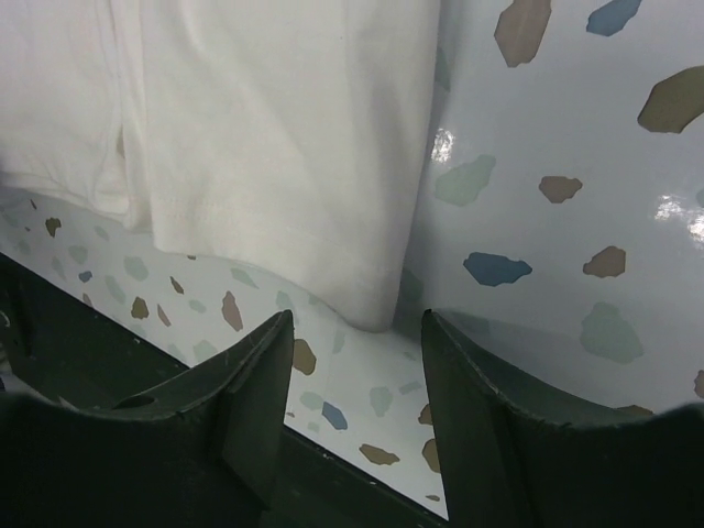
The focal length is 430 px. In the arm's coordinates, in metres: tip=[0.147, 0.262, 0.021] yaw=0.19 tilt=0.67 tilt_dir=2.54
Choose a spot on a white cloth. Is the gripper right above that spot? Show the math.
White cloth: at (270, 118)
Spot straight below the gripper: (364, 315)
Offset right in the image: about -0.038 m
Offset up in the image: about 0.064 m
Image right, in the arm's axes = (cos(yaw), sin(yaw)) = (cos(0.19), sin(0.19)) = (0.982, 0.189)
Image up, in the arm's axes = (-sin(yaw), cos(yaw)) = (-0.189, 0.982)
Move = offset right * image right + offset up * image up = -0.038 * (0.982, 0.189) + 0.064 * (-0.189, 0.982) = (-0.049, 0.056) m
Target = tip + move = (0.147, 0.262) + (-0.049, 0.056) = (0.098, 0.318) m
Distance to move = sqrt((-0.049)^2 + 0.056^2) = 0.074 m
Lined up (within 0.02 m)? 0.074 >= 0.02, so no
